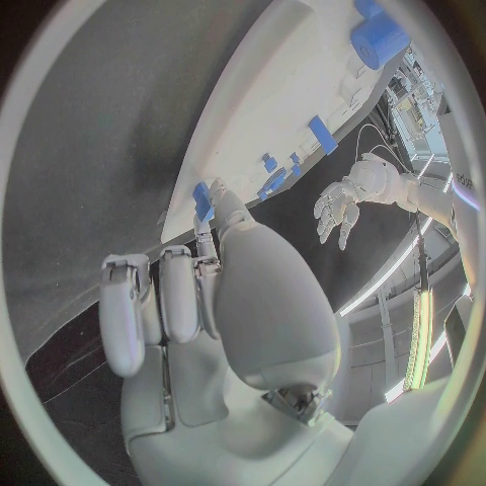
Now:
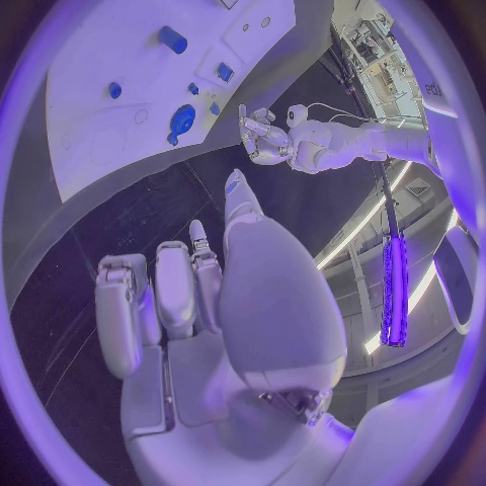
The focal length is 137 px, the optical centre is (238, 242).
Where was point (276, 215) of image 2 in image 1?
[315, 258]
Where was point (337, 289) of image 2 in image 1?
[362, 335]
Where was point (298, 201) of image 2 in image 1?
[336, 247]
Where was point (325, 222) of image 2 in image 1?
[359, 268]
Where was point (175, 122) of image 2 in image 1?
[269, 183]
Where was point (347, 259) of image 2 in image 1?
[375, 304]
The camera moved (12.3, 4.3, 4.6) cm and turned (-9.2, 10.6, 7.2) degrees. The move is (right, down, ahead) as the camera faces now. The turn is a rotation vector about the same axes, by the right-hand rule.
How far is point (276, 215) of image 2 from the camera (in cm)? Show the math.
In image 1: (315, 258)
Lens distortion: too large to triangulate
Depth ≈ 110.0 cm
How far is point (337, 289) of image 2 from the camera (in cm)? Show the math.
In image 1: (362, 335)
Lens distortion: too large to triangulate
Depth ≈ 239.7 cm
